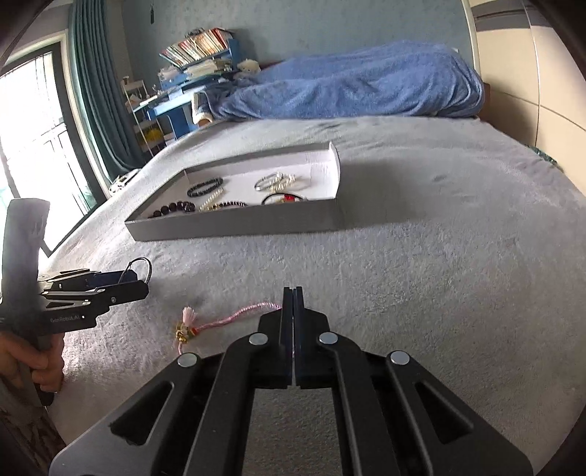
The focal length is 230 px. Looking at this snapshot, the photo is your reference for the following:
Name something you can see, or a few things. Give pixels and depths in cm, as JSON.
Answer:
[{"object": "tray", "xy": [238, 223], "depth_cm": 23.1}, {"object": "blue desk", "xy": [183, 95], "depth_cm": 124.9}]

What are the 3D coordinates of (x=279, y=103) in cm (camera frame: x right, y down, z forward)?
(-4.8, -62.0, 89.2)

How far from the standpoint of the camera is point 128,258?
0.256 m

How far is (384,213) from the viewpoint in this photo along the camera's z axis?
0.231 meters

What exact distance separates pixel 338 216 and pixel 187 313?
0.161m

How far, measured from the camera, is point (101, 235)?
34.2cm

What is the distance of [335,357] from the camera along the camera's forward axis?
0.224 feet

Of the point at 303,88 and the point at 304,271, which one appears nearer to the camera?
the point at 304,271

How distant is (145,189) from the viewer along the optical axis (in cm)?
48.0

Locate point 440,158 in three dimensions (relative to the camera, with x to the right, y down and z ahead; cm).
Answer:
(28.0, -15.3, 33.3)

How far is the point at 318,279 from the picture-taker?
178 millimetres

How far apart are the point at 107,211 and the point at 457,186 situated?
0.705 meters

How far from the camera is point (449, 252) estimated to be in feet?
0.548

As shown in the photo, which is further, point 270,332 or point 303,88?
point 303,88

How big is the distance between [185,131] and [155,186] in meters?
1.680

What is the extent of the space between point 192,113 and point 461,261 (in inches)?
49.17

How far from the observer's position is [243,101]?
3.029 ft

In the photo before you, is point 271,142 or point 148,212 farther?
point 271,142
